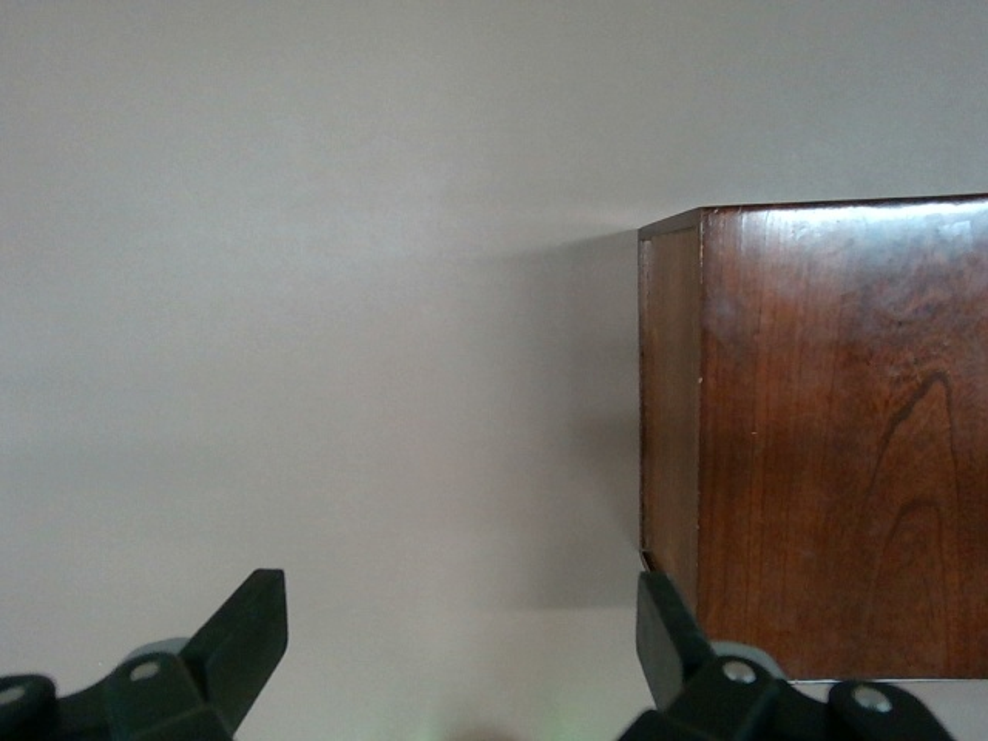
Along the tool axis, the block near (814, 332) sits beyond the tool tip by 236 millimetres.
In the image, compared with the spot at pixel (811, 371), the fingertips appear lower.
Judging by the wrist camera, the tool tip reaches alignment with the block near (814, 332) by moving up.
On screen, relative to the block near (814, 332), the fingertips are lower.
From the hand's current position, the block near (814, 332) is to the right.
